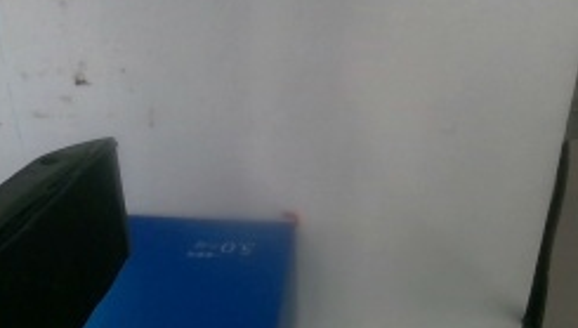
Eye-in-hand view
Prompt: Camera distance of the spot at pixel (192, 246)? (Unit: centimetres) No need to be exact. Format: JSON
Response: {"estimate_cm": 28}

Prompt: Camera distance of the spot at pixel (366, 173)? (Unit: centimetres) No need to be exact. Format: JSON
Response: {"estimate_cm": 28}

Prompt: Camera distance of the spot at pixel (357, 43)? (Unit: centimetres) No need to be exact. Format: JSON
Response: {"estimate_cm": 25}

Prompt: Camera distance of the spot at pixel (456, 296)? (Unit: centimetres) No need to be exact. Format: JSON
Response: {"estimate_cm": 31}

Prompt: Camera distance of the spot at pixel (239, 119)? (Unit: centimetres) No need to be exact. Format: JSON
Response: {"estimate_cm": 28}

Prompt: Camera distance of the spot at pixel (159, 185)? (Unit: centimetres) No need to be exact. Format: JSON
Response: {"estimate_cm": 30}

